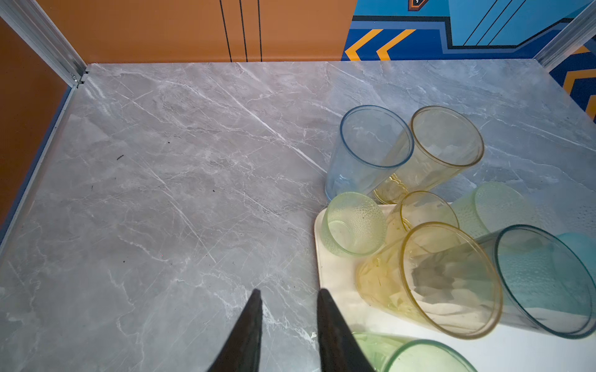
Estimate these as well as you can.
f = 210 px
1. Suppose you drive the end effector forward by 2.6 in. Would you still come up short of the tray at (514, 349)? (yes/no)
yes
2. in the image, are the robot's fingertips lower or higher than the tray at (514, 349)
higher
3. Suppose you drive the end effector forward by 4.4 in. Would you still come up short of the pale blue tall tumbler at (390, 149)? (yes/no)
yes
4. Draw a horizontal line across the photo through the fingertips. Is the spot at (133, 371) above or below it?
below
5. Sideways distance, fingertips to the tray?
11.6 in right
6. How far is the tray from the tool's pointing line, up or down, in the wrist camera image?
8.6 in down
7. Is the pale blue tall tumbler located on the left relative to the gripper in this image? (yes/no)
no
